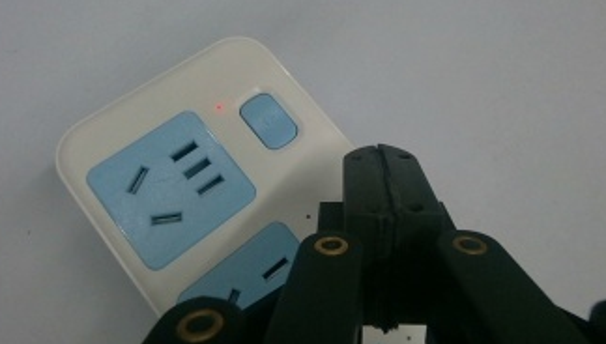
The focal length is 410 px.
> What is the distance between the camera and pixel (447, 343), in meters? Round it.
approximately 0.07 m
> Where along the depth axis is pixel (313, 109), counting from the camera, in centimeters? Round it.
approximately 13 cm
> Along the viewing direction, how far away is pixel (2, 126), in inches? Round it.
approximately 6 in
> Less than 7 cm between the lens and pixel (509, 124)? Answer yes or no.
no
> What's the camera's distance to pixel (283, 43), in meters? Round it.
approximately 0.17 m
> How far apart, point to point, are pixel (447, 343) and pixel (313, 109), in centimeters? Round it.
approximately 8 cm
